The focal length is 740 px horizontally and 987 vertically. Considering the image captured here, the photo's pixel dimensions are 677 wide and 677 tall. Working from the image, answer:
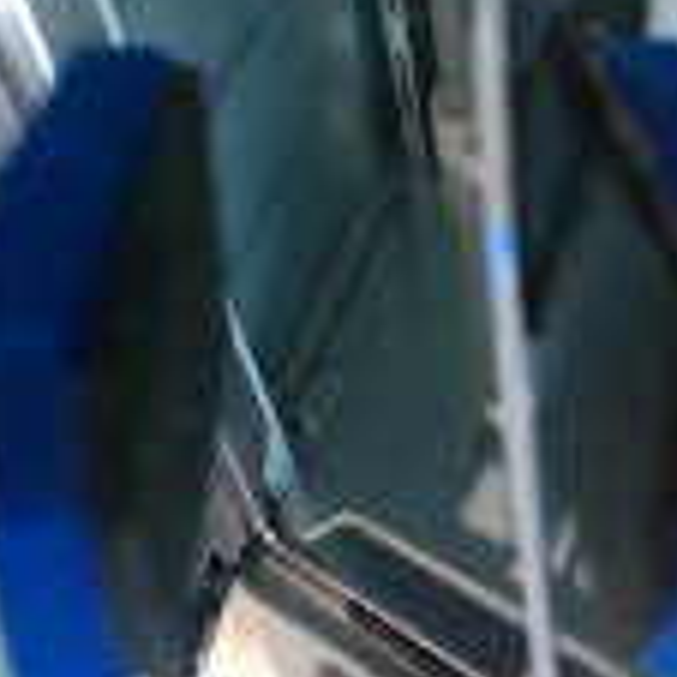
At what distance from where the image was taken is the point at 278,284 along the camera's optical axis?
16.4cm

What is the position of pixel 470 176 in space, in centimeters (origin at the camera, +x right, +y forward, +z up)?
(3.4, 19.3, 3.2)

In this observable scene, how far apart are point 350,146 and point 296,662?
0.312 ft

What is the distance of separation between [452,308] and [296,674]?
0.08 m

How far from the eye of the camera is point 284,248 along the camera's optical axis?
6.46 inches

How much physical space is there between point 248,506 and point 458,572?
4.5 centimetres

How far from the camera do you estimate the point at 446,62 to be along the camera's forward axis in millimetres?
186

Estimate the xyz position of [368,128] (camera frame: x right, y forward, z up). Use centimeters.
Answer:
(0.8, 18.7, 4.0)

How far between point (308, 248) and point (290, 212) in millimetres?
10

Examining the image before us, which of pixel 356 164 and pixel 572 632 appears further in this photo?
pixel 356 164

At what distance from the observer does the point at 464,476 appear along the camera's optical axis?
15.8cm

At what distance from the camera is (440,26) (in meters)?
0.18

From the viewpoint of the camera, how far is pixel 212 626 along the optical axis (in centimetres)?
16.4

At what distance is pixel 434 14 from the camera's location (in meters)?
0.18

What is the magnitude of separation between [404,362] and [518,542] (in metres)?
0.04

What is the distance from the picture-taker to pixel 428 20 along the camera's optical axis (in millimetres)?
182

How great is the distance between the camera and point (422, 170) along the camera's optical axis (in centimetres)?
19.9

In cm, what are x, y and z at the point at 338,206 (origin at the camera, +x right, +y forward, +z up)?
(0.0, 18.0, 2.4)

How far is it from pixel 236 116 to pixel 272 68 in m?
0.01
